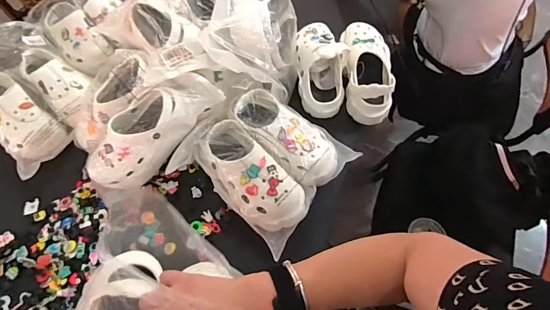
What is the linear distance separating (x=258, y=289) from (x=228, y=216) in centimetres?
33.3

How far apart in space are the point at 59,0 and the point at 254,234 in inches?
31.26

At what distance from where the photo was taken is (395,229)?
104.4 centimetres

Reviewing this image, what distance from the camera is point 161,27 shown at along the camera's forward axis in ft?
2.24

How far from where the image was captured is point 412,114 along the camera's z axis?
4.172ft

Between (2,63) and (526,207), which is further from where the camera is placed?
(526,207)

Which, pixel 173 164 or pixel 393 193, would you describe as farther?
pixel 393 193

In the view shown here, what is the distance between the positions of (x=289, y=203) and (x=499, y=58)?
830mm

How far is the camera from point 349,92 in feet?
2.62

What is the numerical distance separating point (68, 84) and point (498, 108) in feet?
4.09

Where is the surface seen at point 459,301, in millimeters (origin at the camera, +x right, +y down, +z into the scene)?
(149, 118, 280)

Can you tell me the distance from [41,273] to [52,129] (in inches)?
12.08

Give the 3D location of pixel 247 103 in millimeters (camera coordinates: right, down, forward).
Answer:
(-58, -110, 739)

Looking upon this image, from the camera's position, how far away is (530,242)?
51.25 inches

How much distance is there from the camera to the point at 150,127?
656 mm

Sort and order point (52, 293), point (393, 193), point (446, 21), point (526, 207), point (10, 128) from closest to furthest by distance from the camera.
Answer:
point (52, 293) < point (10, 128) < point (526, 207) < point (446, 21) < point (393, 193)

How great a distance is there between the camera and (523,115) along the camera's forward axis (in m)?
1.65

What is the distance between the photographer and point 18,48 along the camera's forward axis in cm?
82.8

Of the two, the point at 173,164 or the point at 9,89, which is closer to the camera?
the point at 173,164

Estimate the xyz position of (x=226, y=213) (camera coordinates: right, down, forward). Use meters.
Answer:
(-0.100, 0.121, 0.719)

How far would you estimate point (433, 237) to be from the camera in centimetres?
39.3

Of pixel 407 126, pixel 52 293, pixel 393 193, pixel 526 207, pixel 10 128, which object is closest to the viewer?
pixel 52 293

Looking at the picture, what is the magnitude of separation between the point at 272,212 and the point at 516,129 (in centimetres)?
151.2
